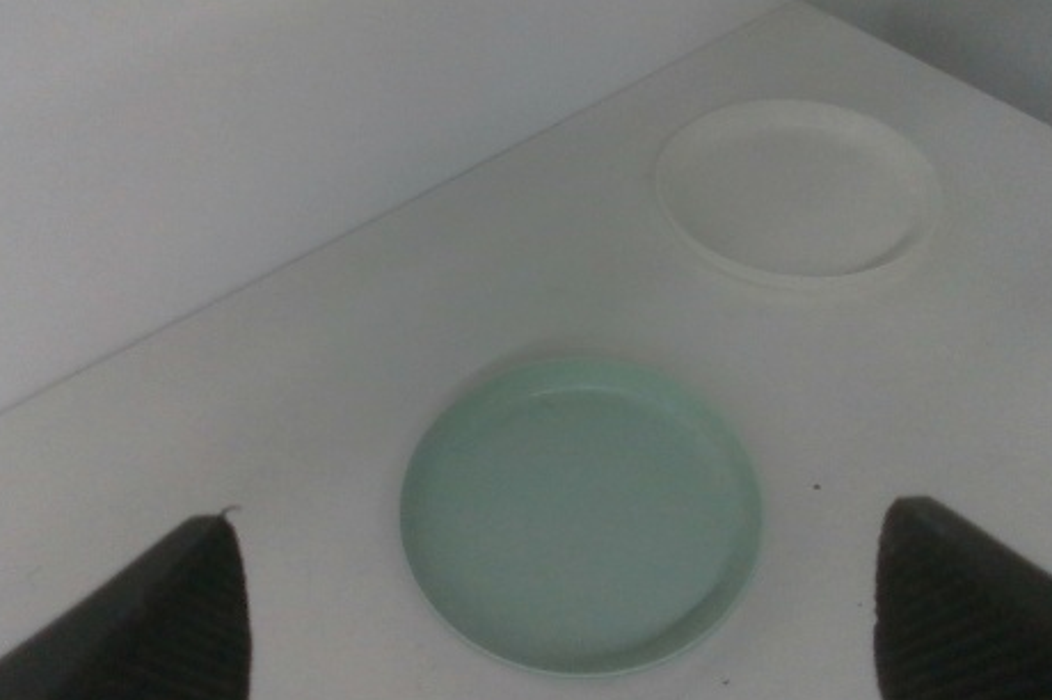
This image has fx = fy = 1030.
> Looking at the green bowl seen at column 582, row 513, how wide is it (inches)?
~7.4 inches.
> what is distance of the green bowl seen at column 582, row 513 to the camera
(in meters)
~0.550 meters.
